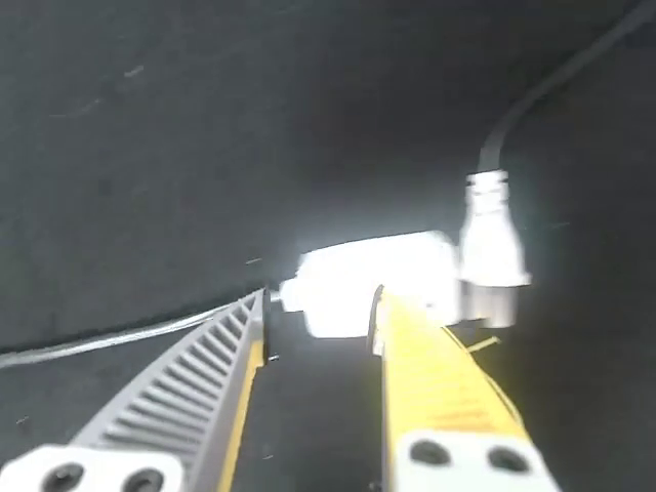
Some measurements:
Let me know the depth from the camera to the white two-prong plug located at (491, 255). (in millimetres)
Maybe 167 mm.
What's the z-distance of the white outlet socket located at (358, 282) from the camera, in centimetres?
About 15.6 cm from the camera.
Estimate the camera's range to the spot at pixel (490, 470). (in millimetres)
Roughly 70 mm from the viewpoint.
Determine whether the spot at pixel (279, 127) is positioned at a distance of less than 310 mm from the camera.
Yep
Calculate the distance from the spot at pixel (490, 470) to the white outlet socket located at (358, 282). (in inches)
I'd say 3.5 in.
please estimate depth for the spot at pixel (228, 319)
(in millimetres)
110 mm, roughly.
